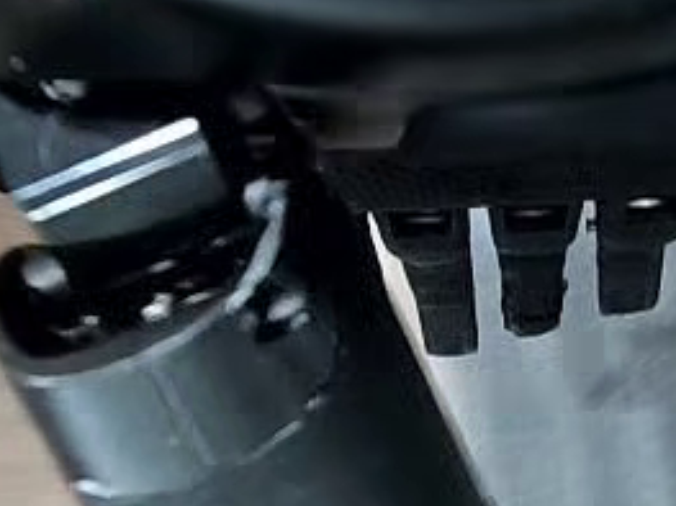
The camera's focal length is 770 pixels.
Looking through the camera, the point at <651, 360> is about 594 mm away.
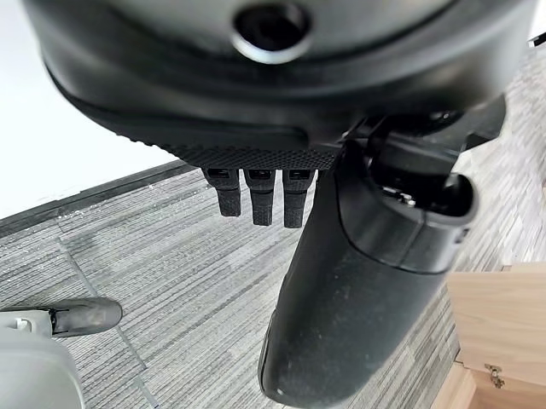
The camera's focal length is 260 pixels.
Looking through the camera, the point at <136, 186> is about 554 mm away.
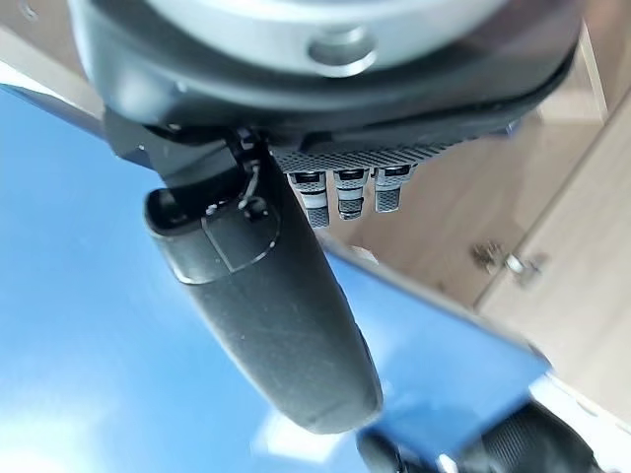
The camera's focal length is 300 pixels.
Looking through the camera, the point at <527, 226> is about 439 mm away.
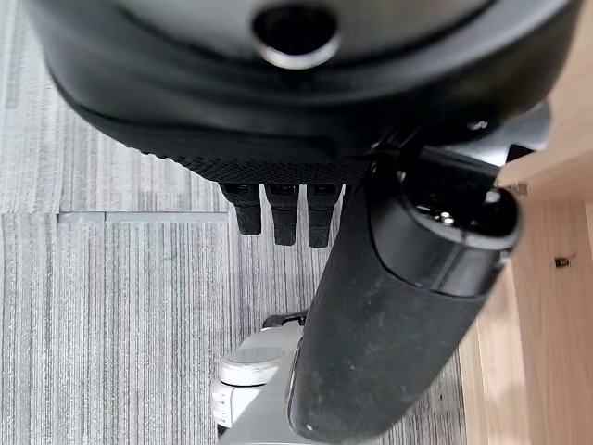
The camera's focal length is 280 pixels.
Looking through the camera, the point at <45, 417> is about 475 mm away.
